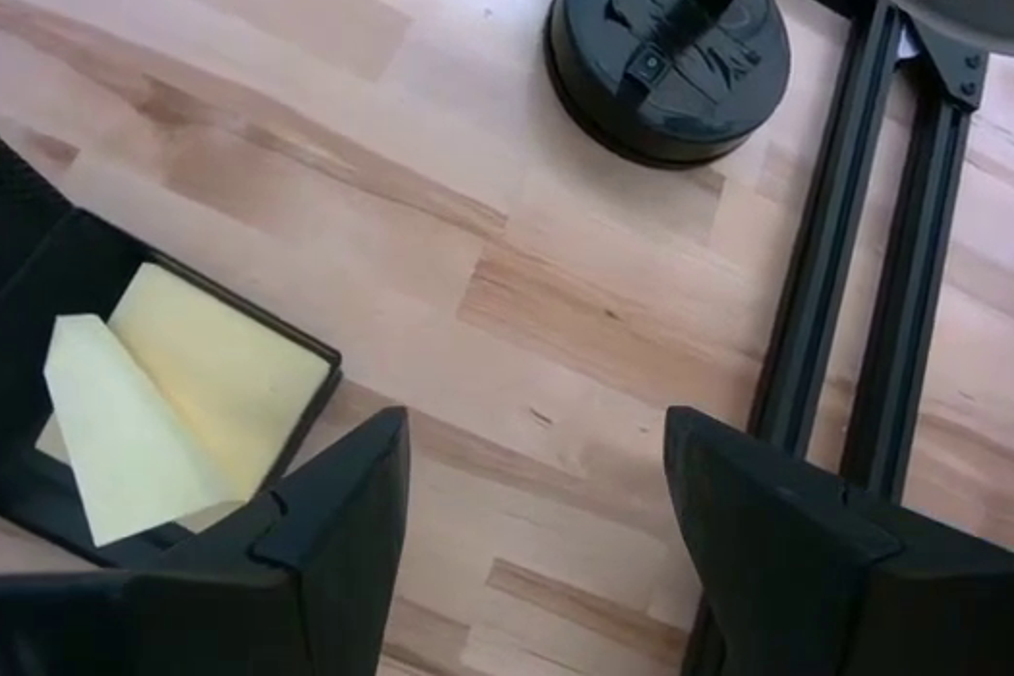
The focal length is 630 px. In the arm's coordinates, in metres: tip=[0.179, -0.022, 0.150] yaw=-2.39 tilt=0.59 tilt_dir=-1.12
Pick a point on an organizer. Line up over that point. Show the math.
Organizer: pixel (0, 259)
Going straight down, the gripper lands at: (440, 443)
Error right in the picture ~ -0.143 m
Error up in the picture ~ 0.053 m
Picture right, in the arm's axes = (cos(yaw), sin(yaw)) = (cos(-2.39), sin(-2.39)) = (-0.731, -0.683)
Picture up, in the arm's axes = (-sin(yaw), cos(yaw)) = (0.683, -0.731)
Move = error right * picture right + error up * picture up = -0.143 * (-0.731, -0.683) + 0.053 * (0.683, -0.731) = (0.141, 0.059) m
Goal = tip + move = (0.179, -0.022) + (0.141, 0.059) = (0.320, 0.037) m
Length of the move = sqrt(0.141**2 + 0.059**2) = 0.153 m
Lined up before moving (within 0.02 m)? 0.153 >= 0.02, so no
